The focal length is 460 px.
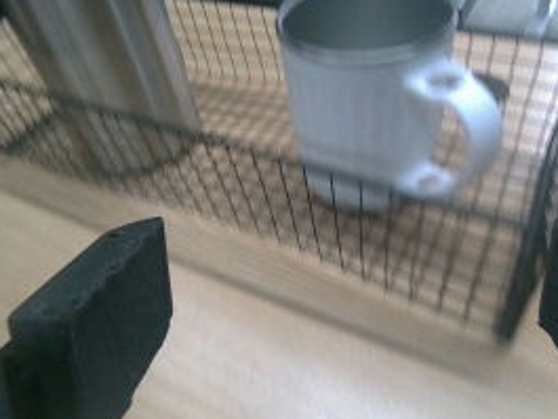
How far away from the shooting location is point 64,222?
0.990ft

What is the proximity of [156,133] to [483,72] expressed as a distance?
252 millimetres

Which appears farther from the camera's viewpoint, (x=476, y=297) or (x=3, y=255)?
(x=3, y=255)

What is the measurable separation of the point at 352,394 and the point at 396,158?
0.114 meters

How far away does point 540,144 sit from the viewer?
0.287 meters

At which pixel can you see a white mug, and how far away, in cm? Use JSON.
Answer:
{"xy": [365, 89], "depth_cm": 19.9}

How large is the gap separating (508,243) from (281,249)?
4.88 inches

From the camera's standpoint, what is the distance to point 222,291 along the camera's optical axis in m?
0.246

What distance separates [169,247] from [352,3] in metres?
0.174

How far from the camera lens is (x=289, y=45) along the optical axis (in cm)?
21.1

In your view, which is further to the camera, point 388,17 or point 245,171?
point 245,171

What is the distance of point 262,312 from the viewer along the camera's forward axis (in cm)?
23.3

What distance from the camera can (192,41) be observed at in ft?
1.502

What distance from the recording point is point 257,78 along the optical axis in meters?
0.390

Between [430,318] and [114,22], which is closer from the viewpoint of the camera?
[430,318]

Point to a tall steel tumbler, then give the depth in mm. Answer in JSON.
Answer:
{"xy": [95, 57], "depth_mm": 268}

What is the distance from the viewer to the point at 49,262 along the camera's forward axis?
10.99 inches

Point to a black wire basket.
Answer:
[542,224]

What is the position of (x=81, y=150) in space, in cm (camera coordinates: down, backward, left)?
(-4.0, -32.4, 13.4)

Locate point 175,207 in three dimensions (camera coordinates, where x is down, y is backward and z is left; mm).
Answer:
(-1, -296, 65)
